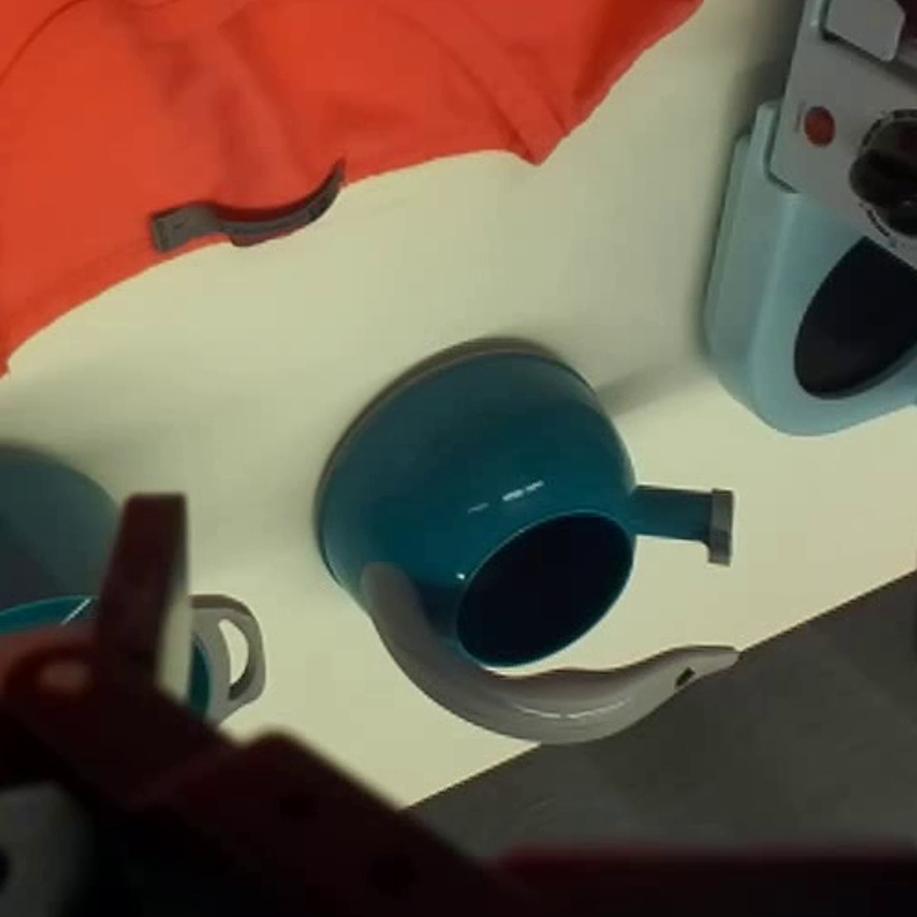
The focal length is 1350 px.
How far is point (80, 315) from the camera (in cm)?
42.8
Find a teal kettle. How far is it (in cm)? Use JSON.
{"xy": [485, 505], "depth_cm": 47.7}
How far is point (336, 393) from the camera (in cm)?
49.7
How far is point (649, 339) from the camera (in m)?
0.558
